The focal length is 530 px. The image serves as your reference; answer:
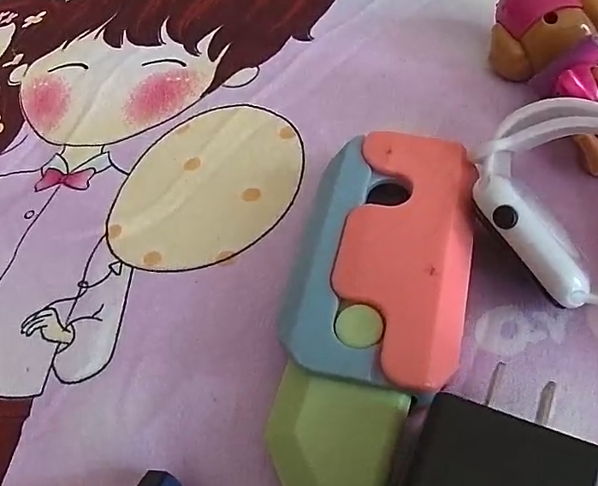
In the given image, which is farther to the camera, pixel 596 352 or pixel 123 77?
pixel 123 77

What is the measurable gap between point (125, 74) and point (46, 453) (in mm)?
142

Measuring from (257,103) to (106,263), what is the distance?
73 millimetres

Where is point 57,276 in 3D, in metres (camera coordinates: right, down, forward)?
(-0.074, 0.008, 0.148)

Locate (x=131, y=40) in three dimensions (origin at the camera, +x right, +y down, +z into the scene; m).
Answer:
(-0.073, -0.088, 0.206)

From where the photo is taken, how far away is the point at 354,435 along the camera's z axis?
0.10 m

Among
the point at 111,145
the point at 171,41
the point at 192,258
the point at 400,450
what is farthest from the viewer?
the point at 171,41

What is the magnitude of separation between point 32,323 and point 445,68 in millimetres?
158

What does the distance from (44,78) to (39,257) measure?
0.310ft

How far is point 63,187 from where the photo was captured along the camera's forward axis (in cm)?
17.0

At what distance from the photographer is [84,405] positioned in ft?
0.40

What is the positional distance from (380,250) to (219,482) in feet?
0.21

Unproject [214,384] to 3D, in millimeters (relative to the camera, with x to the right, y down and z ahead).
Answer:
(-21, 34, 123)

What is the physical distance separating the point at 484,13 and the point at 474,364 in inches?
5.98

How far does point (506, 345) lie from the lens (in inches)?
4.75

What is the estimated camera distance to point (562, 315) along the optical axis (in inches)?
4.86

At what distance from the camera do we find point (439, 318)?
0.352 ft

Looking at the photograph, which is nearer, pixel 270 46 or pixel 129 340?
pixel 129 340

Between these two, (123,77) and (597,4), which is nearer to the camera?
(597,4)

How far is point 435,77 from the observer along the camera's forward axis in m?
0.17

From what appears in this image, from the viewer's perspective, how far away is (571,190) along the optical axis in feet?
0.47

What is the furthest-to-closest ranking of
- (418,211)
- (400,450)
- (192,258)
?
(192,258), (418,211), (400,450)

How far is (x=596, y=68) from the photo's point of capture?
13.1 centimetres
